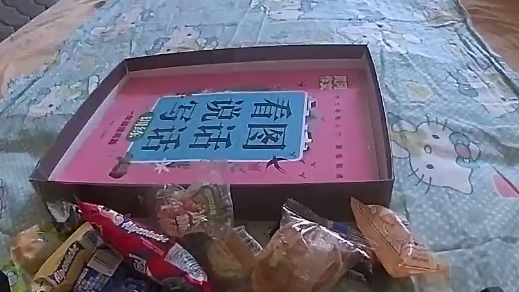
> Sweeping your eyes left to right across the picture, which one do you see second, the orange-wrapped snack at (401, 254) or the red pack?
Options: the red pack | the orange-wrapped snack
the orange-wrapped snack
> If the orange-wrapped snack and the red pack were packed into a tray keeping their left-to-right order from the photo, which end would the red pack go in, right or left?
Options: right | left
left
